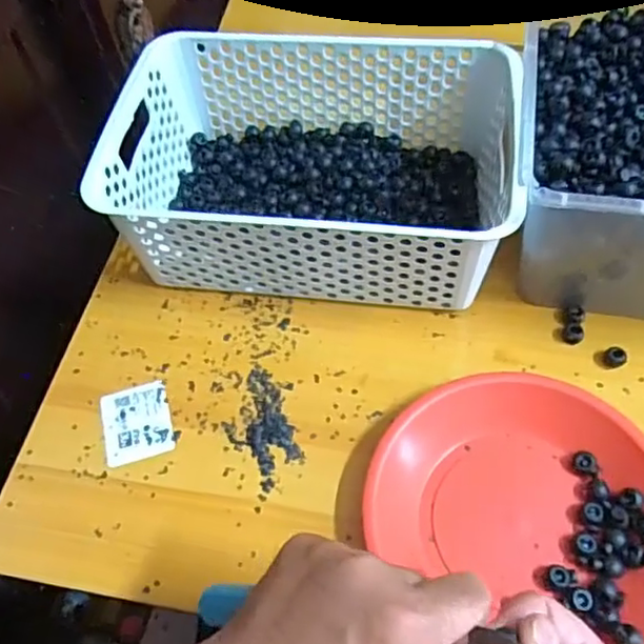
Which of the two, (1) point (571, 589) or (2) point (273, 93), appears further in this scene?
(2) point (273, 93)

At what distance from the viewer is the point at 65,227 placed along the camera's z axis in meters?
0.626

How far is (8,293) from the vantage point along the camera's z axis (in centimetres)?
57.6

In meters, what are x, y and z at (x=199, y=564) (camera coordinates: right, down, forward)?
(-0.081, 0.159, 0.426)

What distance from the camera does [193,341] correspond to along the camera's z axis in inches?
20.39

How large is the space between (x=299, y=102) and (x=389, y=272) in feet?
0.684

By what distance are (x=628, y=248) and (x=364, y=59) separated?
266mm

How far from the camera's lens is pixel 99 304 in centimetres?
54.5

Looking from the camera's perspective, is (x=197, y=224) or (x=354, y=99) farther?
(x=354, y=99)

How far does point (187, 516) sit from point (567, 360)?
0.980 ft

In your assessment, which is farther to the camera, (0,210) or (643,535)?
(0,210)

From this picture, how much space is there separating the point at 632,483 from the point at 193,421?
0.305m

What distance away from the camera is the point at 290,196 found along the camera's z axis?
557mm

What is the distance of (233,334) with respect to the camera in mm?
519

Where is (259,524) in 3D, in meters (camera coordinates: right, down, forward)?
(-0.042, 0.137, 0.438)

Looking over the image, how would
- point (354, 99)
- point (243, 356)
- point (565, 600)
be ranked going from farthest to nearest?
point (354, 99)
point (243, 356)
point (565, 600)

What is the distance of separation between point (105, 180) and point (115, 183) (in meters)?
0.011

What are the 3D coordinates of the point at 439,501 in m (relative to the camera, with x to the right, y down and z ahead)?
(0.079, 0.121, 0.436)

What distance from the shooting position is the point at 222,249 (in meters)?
0.483

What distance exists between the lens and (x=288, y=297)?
528mm

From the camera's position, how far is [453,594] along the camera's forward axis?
269mm

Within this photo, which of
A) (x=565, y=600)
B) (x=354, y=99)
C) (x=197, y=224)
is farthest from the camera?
(x=354, y=99)

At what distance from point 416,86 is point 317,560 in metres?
0.422
